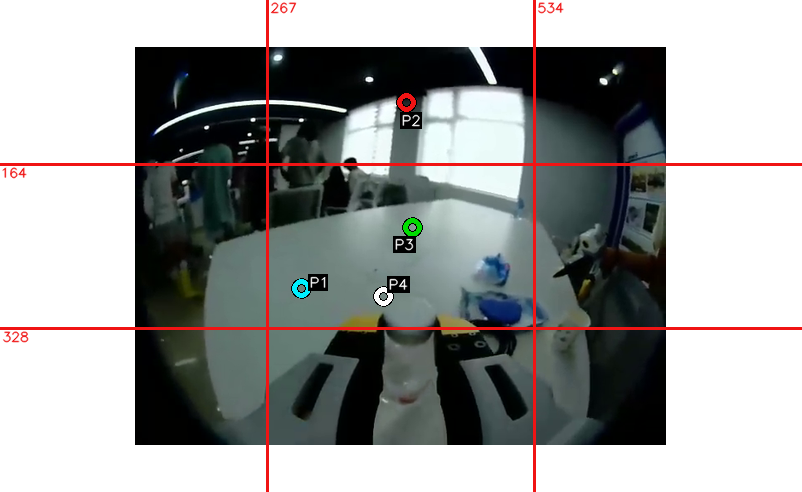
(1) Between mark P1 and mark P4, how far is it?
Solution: Best guess: 0.192 metres.
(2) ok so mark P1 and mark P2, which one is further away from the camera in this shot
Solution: Mark P2 is farther.
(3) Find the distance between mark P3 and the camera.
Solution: Depth: 0.862 metres.
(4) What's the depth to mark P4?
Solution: Close to 0.366 metres.
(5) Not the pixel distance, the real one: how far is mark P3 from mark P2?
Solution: My estimate is 3.131 metres.
